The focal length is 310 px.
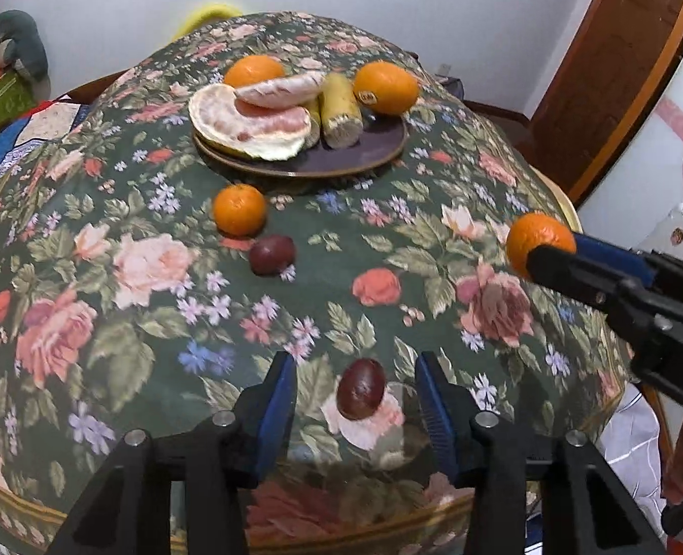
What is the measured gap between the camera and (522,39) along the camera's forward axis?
1.28m

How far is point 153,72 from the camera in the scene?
397mm

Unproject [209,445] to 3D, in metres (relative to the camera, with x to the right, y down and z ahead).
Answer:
(-0.033, 0.041, 0.064)

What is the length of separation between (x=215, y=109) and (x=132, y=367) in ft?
0.66

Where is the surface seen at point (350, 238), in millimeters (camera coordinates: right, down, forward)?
(5, -25, 194)

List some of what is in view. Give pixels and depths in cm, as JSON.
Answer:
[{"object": "plate", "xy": [387, 149], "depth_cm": 24.6}, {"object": "floral tablecloth", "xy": [154, 309], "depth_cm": 14.1}, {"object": "dark plum", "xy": [360, 388], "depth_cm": 12.1}]

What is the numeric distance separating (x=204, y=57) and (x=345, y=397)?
1.684 ft

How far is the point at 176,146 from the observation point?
227 millimetres

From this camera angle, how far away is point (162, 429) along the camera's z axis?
10.5cm

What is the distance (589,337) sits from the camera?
194 millimetres

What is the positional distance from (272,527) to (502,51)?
2.24 meters

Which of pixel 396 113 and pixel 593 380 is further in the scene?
pixel 396 113

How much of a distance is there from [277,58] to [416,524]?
0.56 m

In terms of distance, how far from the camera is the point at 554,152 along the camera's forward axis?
1.70 meters

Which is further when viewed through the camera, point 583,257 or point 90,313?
point 90,313

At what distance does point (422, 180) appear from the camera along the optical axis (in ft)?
0.79

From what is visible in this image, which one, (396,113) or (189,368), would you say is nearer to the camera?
(189,368)

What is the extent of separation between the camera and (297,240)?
189 millimetres
